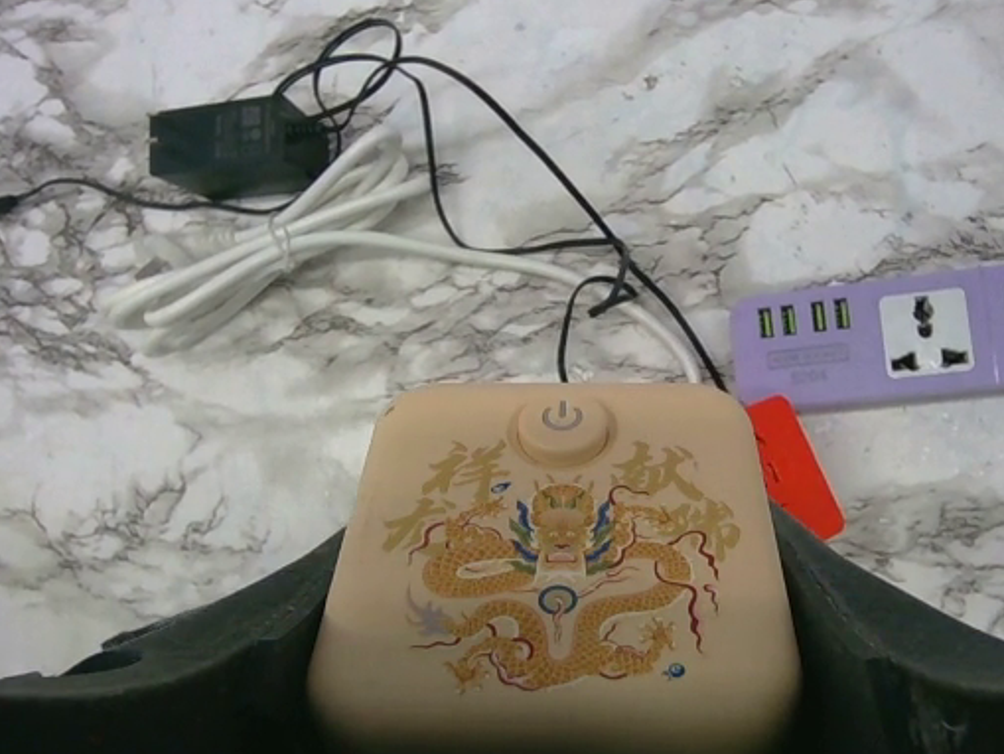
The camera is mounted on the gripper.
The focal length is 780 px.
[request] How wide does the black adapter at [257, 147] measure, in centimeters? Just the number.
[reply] 4.8
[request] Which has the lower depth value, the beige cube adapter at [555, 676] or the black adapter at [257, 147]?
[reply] beige cube adapter
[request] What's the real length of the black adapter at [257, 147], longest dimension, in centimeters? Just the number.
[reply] 8.5
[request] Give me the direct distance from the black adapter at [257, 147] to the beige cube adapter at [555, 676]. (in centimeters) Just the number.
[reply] 35.5
